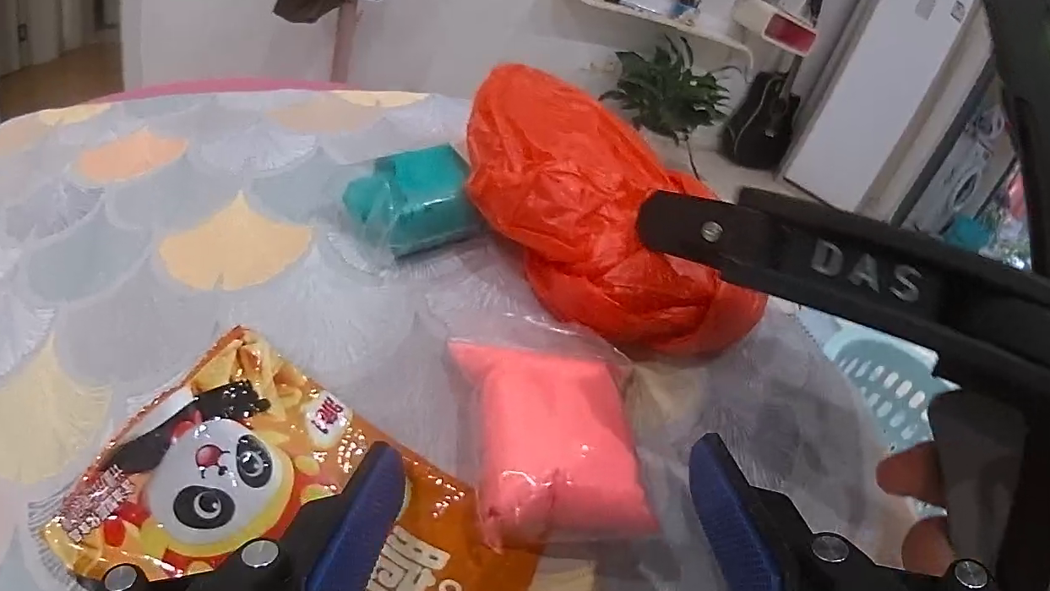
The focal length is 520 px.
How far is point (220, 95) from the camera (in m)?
0.224
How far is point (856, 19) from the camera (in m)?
1.909
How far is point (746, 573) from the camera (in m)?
0.082
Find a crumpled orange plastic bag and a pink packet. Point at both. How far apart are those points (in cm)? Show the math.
Crumpled orange plastic bag: at (584, 205), depth ≈ 16.8 cm
Pink packet: at (559, 434), depth ≈ 12.5 cm
Gap in the image plane ≈ 6.5 cm
Depth gap = 16.8 − 12.5 = 4.3 cm
Distance = √(gap in the image plane² + depth gap²) = √(6.5² + 4.3²) = 7.8 cm
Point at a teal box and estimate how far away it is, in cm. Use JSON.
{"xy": [416, 197], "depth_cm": 17.4}
